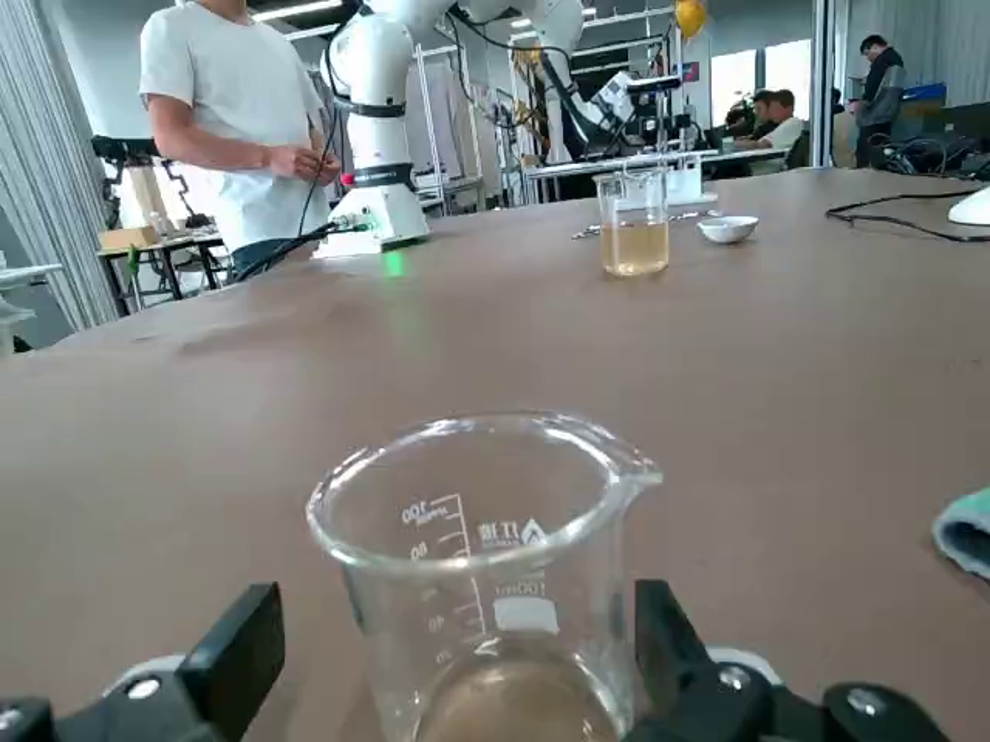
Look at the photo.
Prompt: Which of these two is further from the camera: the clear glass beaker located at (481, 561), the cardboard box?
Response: cardboard box

